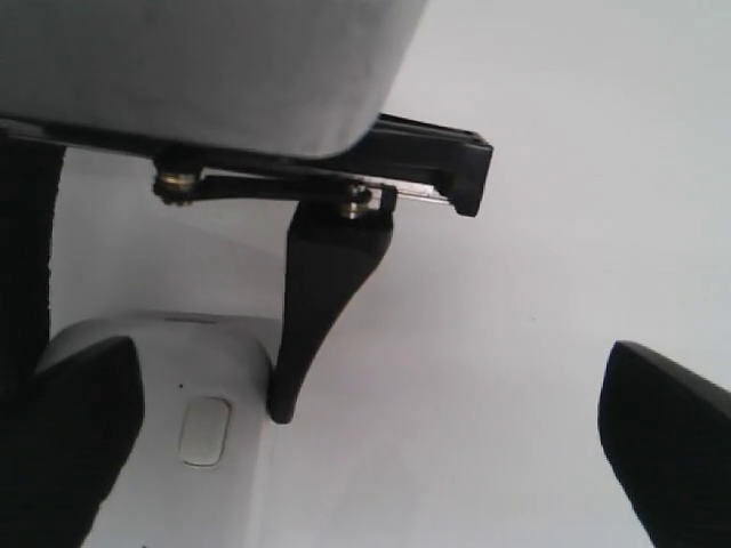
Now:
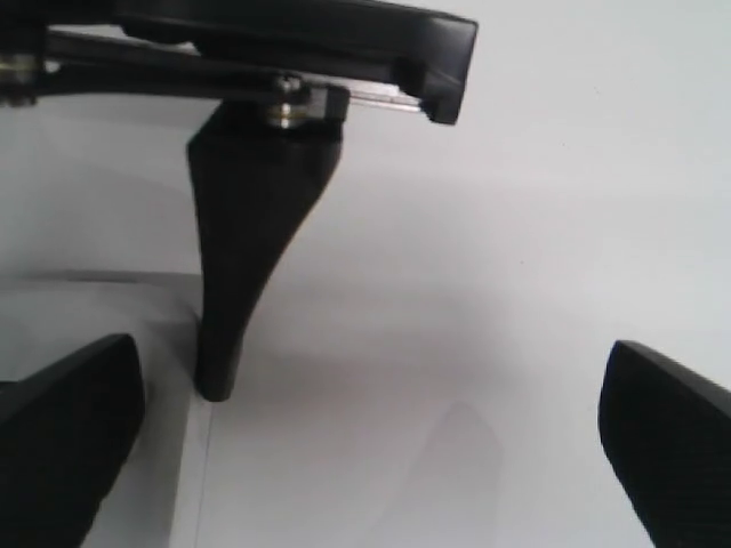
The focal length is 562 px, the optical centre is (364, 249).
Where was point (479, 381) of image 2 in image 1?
[494, 420]
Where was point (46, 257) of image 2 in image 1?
[144, 301]
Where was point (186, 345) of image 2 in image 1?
[260, 377]
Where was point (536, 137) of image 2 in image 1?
[547, 214]
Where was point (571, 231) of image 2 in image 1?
[576, 295]
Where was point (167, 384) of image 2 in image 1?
[245, 407]
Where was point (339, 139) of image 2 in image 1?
[391, 228]
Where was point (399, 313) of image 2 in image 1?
[428, 359]
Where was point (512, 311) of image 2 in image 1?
[524, 361]
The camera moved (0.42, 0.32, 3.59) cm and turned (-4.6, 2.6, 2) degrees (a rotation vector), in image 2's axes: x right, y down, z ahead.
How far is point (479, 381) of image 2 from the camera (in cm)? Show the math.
In image 1: (494, 420)
Lens distortion: small
Corrected for the turn = (494, 420) rotated by (4.6, -2.6, -2) degrees = (470, 366)
Shift in y = 366 − 381 = -15 px
Pixels from centre = 366 − 249 = 117 px
Depth = (focal length × move down − pixels from centre × move ahead) / shift = (562 × 0.32 − 117 × 3.59) / (-15) = (179.84 − 420.03) / (-15) = -240.19 / (-15) = 16.0 cm
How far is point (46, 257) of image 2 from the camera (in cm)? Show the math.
In image 1: (144, 301)
Lens distortion: small
Corrected for the turn = (144, 301) rotated by (4.6, -2.6, -2) degrees = (116, 264)
Shift in x = 116 − 46 = 70 px
Pixels from centre = 116 − 364 = -248 px
Depth = (focal length × move right − pixels from centre × move ahead) / shift = (562 × 0.42 − (-248) × 3.59) / 70 = (236.04 − (-890.32)) / 70 = 1126.36 / 70 = 16.1 cm
